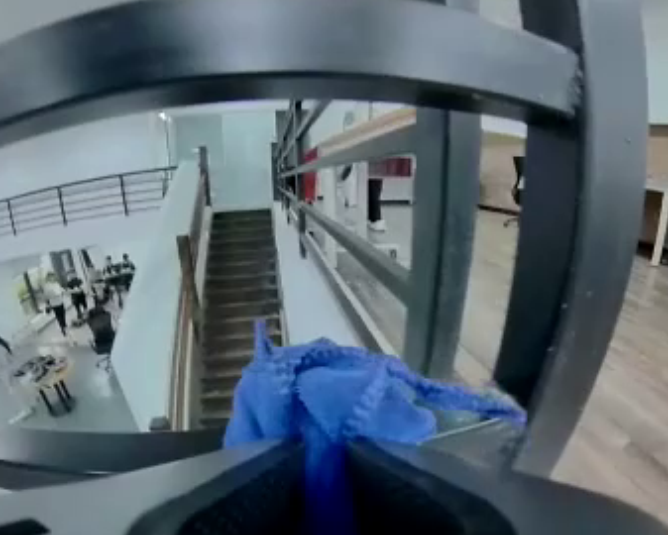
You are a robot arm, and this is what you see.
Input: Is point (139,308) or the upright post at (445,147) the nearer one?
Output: the upright post at (445,147)
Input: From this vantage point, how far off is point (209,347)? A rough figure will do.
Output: 3.9 meters
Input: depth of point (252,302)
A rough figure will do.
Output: 4.5 meters
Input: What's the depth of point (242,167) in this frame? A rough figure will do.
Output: 7.2 meters
